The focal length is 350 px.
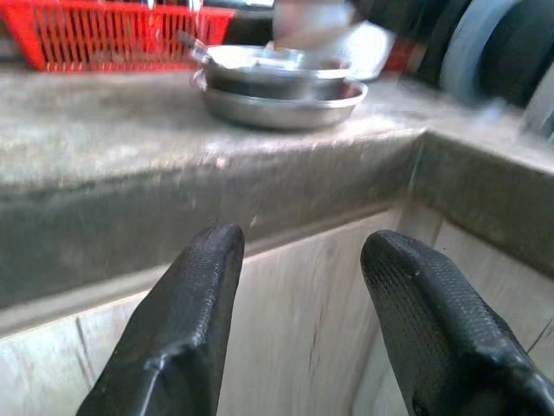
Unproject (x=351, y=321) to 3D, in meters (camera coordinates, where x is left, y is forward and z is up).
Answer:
(-0.094, 0.456, -0.150)

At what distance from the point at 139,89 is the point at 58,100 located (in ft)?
0.300

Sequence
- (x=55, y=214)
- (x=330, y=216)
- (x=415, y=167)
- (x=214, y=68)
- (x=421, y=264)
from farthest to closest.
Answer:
(x=415, y=167) > (x=330, y=216) > (x=214, y=68) > (x=55, y=214) > (x=421, y=264)

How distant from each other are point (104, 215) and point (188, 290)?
17.3 cm

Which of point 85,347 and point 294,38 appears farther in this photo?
point 294,38

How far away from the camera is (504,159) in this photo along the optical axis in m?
0.296

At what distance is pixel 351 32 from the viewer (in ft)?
1.653

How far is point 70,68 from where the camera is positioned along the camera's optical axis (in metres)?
0.455

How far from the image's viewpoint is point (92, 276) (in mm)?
230

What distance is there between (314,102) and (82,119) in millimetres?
197

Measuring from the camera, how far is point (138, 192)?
21.7 centimetres

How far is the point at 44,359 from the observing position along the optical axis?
0.239m

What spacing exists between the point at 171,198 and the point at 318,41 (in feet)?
1.294

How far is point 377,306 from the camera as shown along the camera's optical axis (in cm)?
9.2

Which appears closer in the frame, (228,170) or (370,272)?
(370,272)

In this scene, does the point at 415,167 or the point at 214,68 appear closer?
the point at 214,68

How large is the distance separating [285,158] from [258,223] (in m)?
0.057

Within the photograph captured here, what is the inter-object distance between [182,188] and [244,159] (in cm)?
4.9

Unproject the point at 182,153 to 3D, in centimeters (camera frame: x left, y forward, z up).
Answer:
(6.8, 24.5, 3.7)

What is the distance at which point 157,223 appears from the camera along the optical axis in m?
0.235

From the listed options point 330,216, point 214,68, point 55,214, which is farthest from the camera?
point 330,216

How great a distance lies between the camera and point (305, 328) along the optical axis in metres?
0.402

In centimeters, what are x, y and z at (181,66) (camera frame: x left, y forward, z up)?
(14.9, 53.1, 21.4)
